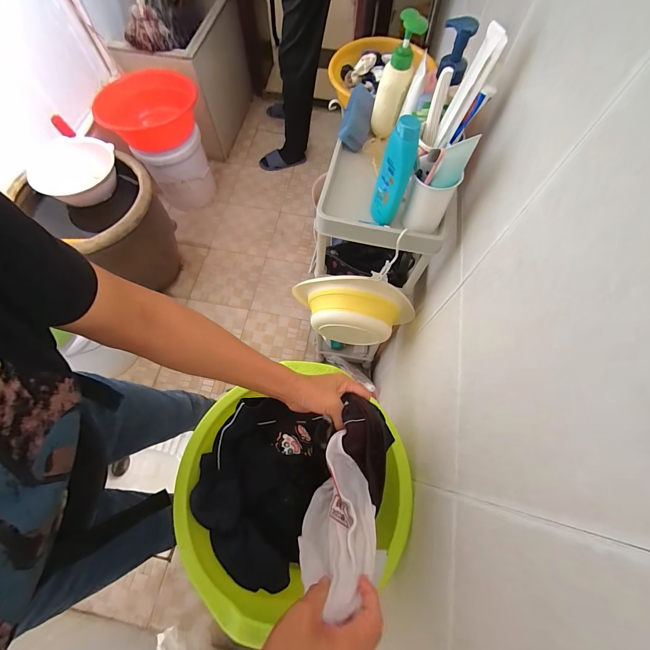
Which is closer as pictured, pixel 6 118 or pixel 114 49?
pixel 6 118

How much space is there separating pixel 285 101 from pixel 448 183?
1638 mm

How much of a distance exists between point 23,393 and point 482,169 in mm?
599

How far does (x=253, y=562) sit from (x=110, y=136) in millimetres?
1539

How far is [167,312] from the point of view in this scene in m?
0.390

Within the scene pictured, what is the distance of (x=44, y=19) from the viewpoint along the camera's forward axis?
1038 mm

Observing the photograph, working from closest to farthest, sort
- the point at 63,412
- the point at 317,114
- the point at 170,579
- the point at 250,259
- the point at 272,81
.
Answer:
1. the point at 63,412
2. the point at 170,579
3. the point at 250,259
4. the point at 272,81
5. the point at 317,114

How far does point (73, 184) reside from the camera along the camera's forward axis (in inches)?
46.36

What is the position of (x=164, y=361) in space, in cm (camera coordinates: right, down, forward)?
(-21.8, 5.0, 41.3)

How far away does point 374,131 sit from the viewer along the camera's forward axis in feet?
1.942

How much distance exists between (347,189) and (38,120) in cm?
133.2

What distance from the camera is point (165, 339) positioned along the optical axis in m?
0.384

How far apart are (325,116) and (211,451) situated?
7.214 feet

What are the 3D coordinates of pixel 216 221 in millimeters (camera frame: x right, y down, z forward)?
(-643, -615, 1800)

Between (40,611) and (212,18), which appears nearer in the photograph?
(40,611)

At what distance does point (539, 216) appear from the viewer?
32.1cm

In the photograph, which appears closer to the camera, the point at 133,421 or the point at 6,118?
the point at 133,421

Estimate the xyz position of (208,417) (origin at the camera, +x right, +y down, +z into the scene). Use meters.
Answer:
(-0.229, 0.182, 0.598)

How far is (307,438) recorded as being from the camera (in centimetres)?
66.7

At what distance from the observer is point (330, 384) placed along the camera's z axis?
45.9 centimetres

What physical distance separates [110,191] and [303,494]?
1241mm

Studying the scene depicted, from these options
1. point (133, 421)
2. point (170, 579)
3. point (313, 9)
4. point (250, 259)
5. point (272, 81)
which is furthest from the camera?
point (272, 81)

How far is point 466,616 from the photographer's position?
0.566 meters
